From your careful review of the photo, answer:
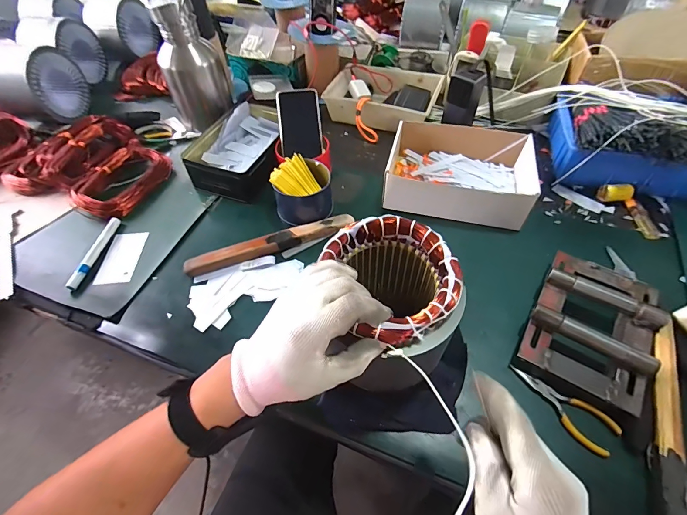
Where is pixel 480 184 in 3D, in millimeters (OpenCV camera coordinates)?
(255, -137, 629)

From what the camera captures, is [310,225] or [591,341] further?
[310,225]

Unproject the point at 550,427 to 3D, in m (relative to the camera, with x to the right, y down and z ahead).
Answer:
(0.242, 0.199, 0.395)

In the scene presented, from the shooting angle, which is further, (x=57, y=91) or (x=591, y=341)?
(x=57, y=91)

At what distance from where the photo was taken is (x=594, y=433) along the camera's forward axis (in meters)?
0.389

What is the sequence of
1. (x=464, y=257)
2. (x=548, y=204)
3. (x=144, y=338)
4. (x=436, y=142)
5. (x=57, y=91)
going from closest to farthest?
(x=144, y=338)
(x=464, y=257)
(x=548, y=204)
(x=436, y=142)
(x=57, y=91)

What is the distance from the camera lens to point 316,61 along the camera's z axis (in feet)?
2.493

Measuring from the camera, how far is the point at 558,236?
22.56 inches

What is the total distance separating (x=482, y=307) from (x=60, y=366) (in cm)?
148.1

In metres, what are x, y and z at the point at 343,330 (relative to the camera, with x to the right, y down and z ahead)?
(0.000, 0.057, 0.264)

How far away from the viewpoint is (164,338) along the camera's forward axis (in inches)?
18.81

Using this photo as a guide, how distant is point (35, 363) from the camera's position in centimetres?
126.2

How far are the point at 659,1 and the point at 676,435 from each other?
1212 mm

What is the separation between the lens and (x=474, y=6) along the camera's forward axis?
837mm

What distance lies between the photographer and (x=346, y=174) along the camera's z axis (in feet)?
2.263

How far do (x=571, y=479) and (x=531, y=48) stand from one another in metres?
0.855

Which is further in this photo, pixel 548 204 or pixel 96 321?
pixel 548 204

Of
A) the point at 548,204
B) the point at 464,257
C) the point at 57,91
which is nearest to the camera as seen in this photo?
the point at 464,257

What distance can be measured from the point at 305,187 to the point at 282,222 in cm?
7.7

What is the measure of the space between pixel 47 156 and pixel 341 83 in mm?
645

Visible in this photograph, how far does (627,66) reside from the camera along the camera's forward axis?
0.663 m

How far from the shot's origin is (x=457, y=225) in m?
0.603

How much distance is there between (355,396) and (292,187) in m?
0.351
